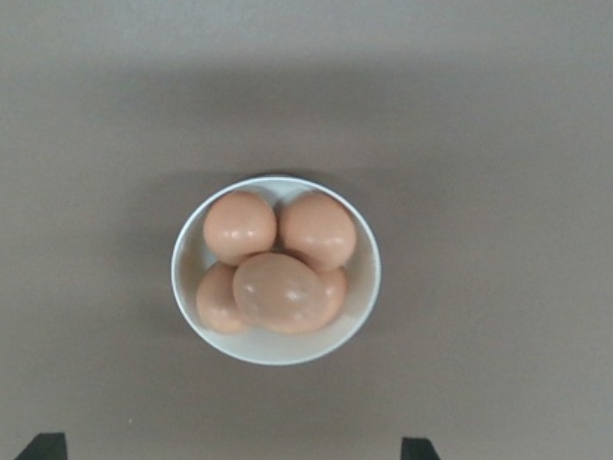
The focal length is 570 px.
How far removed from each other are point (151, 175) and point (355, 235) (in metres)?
0.128

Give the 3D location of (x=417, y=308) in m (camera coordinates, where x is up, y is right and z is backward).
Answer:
(-0.053, 0.074, -0.388)

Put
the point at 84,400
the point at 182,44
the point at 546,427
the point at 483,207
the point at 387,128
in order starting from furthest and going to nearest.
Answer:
the point at 546,427
the point at 84,400
the point at 483,207
the point at 387,128
the point at 182,44

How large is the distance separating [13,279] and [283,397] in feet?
0.665

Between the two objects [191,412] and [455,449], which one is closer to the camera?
[191,412]

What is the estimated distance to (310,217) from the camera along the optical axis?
0.313 meters

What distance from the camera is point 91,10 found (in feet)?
1.009

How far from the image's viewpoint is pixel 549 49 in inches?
13.06

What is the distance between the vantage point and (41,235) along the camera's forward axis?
1.154 ft

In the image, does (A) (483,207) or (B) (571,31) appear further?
(A) (483,207)

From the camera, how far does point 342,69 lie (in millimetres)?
328

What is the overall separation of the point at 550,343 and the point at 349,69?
9.38 inches

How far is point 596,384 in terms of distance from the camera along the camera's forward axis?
0.420m

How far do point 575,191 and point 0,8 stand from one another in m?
0.355

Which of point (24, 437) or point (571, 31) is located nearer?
point (571, 31)

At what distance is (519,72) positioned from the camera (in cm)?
33.5

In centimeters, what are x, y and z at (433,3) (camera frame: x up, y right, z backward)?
(12.5, 6.9, -31.9)

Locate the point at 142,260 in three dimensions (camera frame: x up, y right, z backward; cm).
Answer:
(-2.0, -10.6, -36.2)

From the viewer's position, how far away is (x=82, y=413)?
0.403m

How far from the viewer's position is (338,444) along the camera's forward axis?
1.402 feet

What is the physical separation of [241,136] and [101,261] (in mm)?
123

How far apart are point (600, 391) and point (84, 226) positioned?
0.383 meters

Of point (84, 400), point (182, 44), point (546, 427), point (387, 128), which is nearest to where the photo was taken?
point (182, 44)
